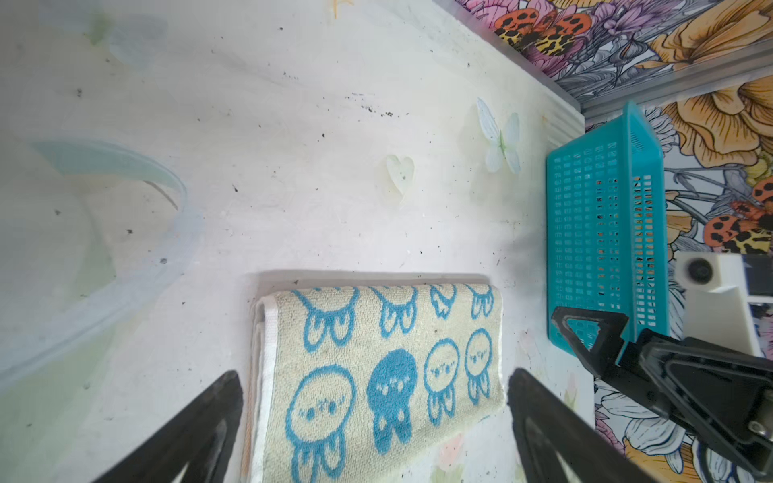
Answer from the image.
how far is the towel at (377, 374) in front of gripper along the direction its pointing -> Roughly 77 mm
is the teal basket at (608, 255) on the gripper's right side -> Yes
would 100 mm of forward travel leave the gripper short of the teal basket -> Yes
